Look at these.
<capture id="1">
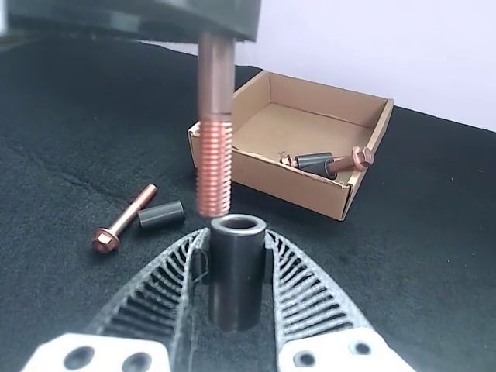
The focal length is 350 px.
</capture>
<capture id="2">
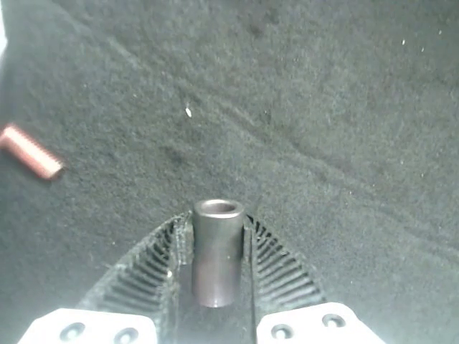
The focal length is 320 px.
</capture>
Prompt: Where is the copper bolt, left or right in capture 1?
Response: Right

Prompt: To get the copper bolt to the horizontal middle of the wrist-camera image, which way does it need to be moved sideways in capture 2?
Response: Right

